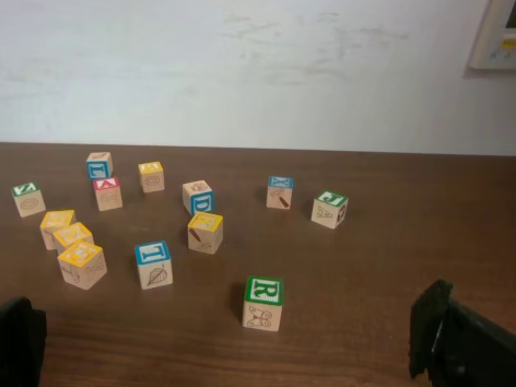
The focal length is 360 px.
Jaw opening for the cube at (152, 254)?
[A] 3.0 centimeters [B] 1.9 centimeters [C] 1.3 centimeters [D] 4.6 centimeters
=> A
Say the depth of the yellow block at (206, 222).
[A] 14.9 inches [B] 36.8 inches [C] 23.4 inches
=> A
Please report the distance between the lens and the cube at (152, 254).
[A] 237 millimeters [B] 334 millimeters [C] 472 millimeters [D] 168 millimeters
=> B
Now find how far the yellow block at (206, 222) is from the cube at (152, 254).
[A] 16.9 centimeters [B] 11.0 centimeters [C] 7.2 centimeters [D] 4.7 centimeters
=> C
